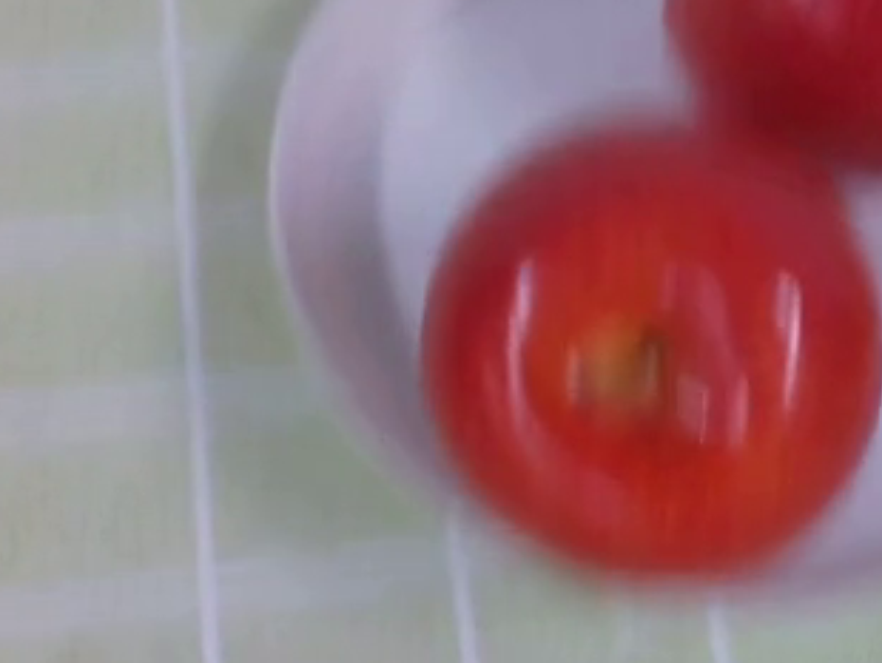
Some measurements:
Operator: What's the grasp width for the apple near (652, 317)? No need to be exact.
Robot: 3 inches
